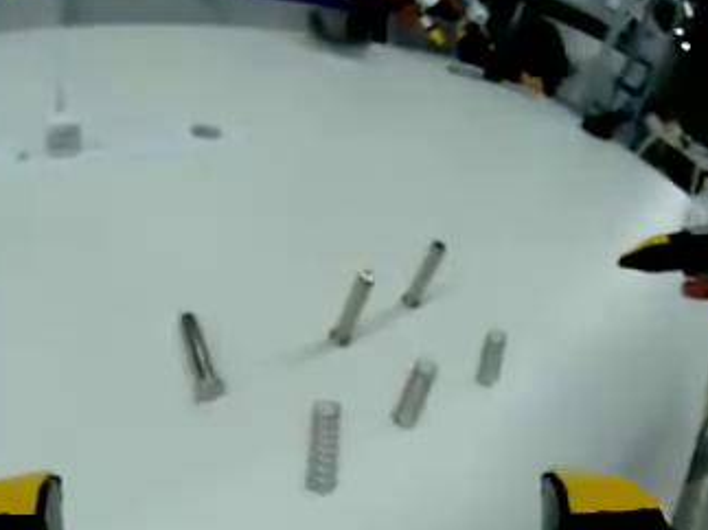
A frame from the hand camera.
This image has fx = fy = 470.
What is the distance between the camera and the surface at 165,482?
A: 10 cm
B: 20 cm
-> B
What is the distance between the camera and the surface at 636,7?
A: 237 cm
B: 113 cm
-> A
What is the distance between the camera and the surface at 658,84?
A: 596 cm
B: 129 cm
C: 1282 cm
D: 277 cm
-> D
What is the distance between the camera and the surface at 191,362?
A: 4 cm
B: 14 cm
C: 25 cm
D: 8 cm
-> C
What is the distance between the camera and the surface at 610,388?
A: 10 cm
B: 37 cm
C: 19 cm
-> B
